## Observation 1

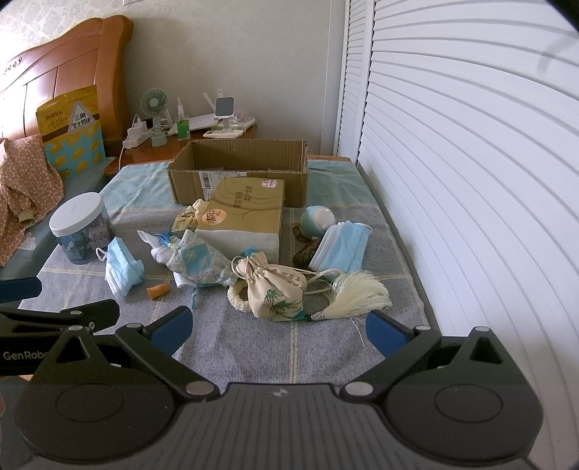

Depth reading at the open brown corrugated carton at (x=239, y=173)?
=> 0.393 m
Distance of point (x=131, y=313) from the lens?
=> 0.275 m
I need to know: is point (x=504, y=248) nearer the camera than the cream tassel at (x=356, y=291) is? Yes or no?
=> yes
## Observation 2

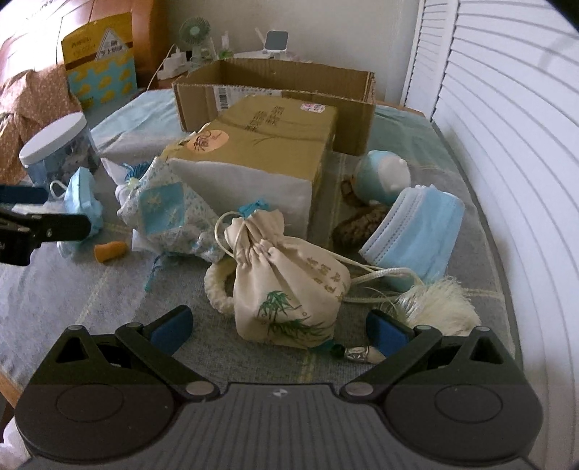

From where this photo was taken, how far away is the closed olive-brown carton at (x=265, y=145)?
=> 0.166 m
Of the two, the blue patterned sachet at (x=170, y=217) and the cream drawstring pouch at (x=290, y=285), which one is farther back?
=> the blue patterned sachet
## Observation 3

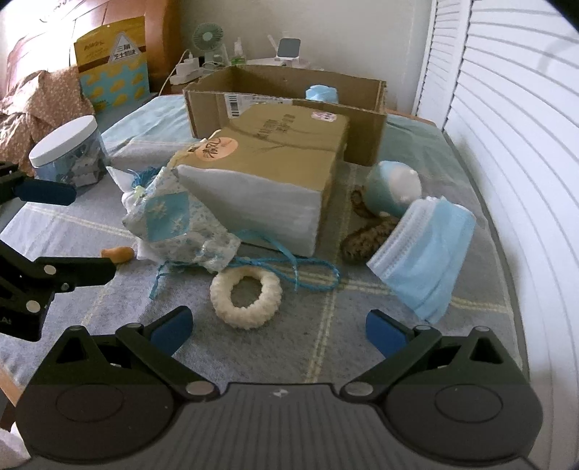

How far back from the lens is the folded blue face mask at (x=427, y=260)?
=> 0.144 m
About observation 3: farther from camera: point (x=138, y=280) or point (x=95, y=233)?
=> point (x=95, y=233)
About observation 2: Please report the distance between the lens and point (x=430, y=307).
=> 0.131 m
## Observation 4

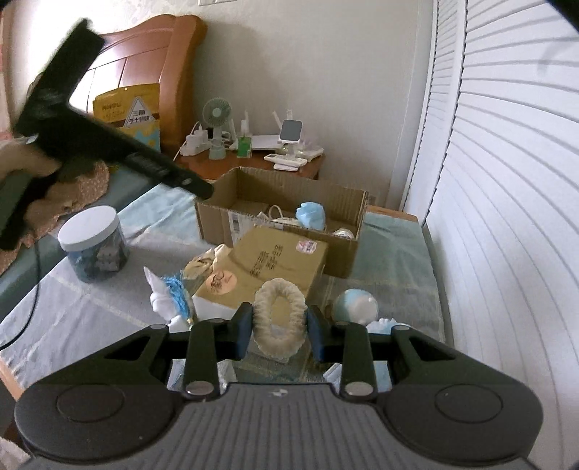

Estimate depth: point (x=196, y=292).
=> 0.234 m
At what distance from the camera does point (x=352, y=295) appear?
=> 0.255 m
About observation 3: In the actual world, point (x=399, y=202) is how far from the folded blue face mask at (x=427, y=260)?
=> 0.054 m
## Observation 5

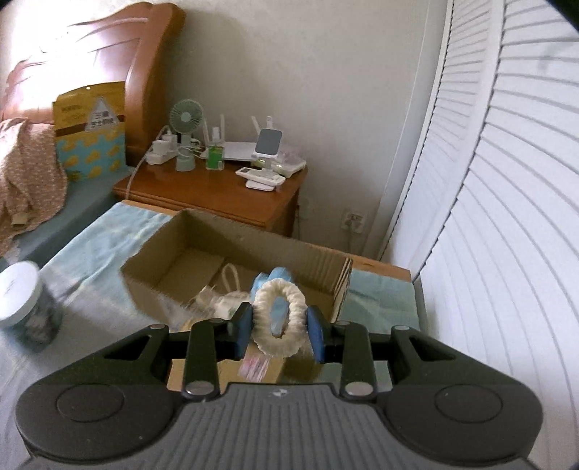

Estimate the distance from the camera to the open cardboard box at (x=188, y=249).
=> 0.371 m
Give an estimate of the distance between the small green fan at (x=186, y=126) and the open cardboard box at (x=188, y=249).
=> 0.494 m
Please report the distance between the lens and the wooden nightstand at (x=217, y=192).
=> 0.661 m
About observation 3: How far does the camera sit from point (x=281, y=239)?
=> 0.179 m
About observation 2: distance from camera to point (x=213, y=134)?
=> 0.176 m
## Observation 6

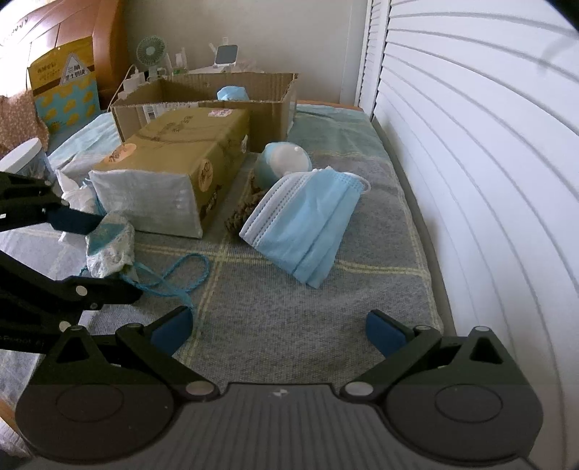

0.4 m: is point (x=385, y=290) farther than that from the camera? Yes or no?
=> no
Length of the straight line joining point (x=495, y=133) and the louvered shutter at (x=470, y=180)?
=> 0.043 m
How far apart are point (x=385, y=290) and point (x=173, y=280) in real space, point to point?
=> 0.143 m
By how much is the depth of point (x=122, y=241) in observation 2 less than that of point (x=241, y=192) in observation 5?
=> 0.488 m
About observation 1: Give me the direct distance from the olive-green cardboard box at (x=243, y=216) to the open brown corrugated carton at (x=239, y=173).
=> 0.113 m
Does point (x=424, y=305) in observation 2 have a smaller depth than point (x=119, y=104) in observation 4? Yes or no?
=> yes
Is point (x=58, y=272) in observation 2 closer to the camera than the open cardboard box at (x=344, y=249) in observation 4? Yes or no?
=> yes
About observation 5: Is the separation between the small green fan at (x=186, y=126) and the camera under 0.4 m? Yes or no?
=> no
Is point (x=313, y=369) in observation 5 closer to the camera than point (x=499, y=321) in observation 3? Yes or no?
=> no
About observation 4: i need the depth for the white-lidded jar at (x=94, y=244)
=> 0.289 m
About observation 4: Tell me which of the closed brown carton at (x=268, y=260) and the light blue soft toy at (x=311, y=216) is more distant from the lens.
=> the light blue soft toy
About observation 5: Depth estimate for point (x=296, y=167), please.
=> 0.787 m
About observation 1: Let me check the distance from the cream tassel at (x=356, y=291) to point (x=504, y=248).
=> 0.157 m
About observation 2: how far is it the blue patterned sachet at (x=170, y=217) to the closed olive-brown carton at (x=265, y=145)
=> 0.075 m
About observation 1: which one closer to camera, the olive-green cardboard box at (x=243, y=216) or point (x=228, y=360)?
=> point (x=228, y=360)
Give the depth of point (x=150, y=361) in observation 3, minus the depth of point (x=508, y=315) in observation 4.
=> -0.108 m
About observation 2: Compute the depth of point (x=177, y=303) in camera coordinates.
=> 0.159 m
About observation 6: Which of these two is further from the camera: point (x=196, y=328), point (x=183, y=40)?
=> point (x=183, y=40)
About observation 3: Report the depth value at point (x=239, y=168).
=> 0.156 m
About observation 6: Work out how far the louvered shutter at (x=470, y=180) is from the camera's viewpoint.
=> 0.156 m
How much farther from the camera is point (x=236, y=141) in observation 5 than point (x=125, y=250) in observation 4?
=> 0.554 m
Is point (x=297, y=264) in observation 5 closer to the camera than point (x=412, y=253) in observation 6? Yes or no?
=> no
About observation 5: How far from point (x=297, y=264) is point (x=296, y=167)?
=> 0.525 m
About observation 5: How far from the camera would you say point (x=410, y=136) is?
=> 0.722 m
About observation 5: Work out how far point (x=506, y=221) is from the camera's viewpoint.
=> 0.203 m
